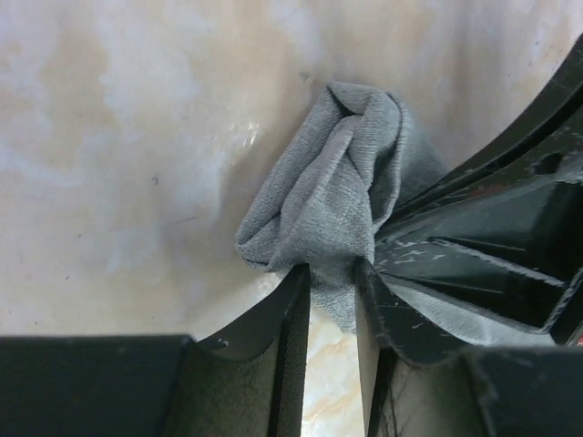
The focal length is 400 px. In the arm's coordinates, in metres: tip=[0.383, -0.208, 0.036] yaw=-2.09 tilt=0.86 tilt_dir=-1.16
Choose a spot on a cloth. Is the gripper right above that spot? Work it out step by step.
Cloth: at (357, 163)
Spot straight below the gripper: (333, 269)
Offset right in the image ≈ 0.009 m
Offset up in the image ≈ 0.040 m
Image right, in the arm's axes = (cos(yaw), sin(yaw)) = (cos(-2.09), sin(-2.09)) = (-0.496, -0.868)
Image up, in the arm's axes = (-sin(yaw), cos(yaw)) = (0.868, -0.496)
Move = offset right * image right + offset up * image up = 0.009 * (-0.496, -0.868) + 0.040 * (0.868, -0.496) = (0.030, -0.028) m
Goal = tip + move = (0.383, -0.208) + (0.030, -0.028) = (0.413, -0.236) m
Distance to move = sqrt(0.030^2 + (-0.028)^2) = 0.041 m
Lined up (within 0.02 m)? 0.041 >= 0.02, so no
